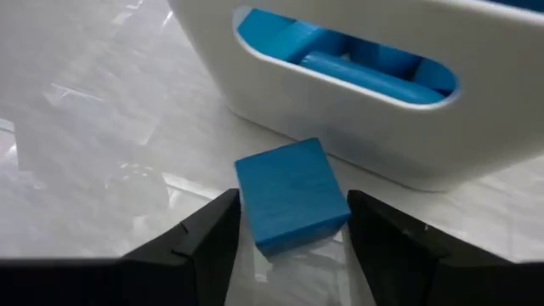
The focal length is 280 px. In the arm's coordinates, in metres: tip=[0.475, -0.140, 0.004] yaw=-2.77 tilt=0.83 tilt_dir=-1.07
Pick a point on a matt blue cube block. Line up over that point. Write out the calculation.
Matt blue cube block: at (291, 195)
Spot straight below the gripper: (297, 200)
Error right in the image ~ -0.001 m
Error up in the image ~ -0.005 m
Image right, in the arm's axes = (cos(yaw), sin(yaw)) = (cos(-2.77), sin(-2.77)) = (-0.932, -0.363)
Image up, in the arm's axes = (-sin(yaw), cos(yaw)) = (0.363, -0.932)
Move = error right * image right + error up * image up = -0.001 * (-0.932, -0.363) + (-0.005) * (0.363, -0.932) = (-0.001, 0.005) m
New position = tip + move = (0.475, -0.140) + (-0.001, 0.005) = (0.474, -0.135) m
Length of the move = sqrt((-0.001)**2 + 0.005**2) = 0.005 m
Lined up already (within 0.02 m)? 0.005 < 0.02, so yes
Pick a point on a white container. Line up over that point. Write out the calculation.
White container: at (357, 110)
Spot straight below the gripper: (297, 200)
Error right in the image ~ 0.019 m
Error up in the image ~ 0.014 m
Image right, in the arm's axes = (cos(yaw), sin(yaw)) = (cos(-2.77), sin(-2.77)) = (-0.932, -0.363)
Image up, in the arm's axes = (-sin(yaw), cos(yaw)) = (0.363, -0.932)
Move = error right * image right + error up * image up = 0.019 * (-0.932, -0.363) + 0.014 * (0.363, -0.932) = (-0.013, -0.020) m
New position = tip + move = (0.475, -0.140) + (-0.013, -0.020) = (0.462, -0.160) m
Length of the move = sqrt((-0.013)**2 + (-0.020)**2) = 0.024 m
Lined up already (within 0.02 m)? 0.024 >= 0.02, so no
